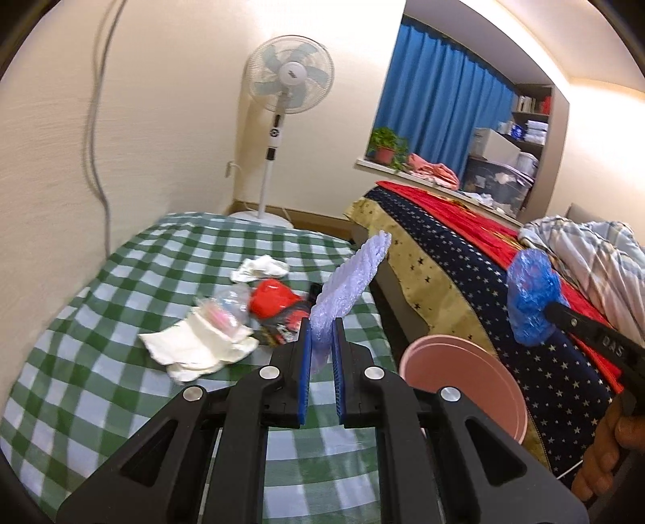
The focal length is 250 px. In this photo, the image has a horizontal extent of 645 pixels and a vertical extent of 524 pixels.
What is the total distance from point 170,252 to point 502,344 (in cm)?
63.6

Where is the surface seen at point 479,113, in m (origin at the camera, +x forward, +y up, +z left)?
(1.936, 1.630, -1.707)

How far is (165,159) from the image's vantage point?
1.560 ft

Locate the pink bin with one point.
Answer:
[464, 387]

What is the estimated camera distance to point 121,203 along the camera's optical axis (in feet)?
1.091

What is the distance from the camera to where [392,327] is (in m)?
0.915

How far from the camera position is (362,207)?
116.1 centimetres

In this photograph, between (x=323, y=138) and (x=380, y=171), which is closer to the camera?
(x=323, y=138)

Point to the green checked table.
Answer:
[121,383]

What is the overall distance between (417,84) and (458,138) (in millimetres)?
704

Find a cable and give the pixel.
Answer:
[92, 140]

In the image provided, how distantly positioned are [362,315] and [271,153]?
114.4 cm

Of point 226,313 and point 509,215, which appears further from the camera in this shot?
point 509,215

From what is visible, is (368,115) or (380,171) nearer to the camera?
(368,115)

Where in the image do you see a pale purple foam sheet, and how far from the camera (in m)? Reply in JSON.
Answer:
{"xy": [351, 277], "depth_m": 0.137}

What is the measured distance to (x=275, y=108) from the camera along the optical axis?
1091mm

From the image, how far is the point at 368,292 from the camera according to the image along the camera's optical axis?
43.7cm

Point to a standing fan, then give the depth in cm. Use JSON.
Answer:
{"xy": [275, 134], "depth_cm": 117.6}

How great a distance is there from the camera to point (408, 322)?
67.3cm

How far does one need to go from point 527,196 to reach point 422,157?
4.003 ft

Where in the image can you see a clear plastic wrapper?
(230, 306)

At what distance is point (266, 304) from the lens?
0.323 metres

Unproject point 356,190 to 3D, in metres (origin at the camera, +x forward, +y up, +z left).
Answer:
(1.637, 0.496, -0.229)
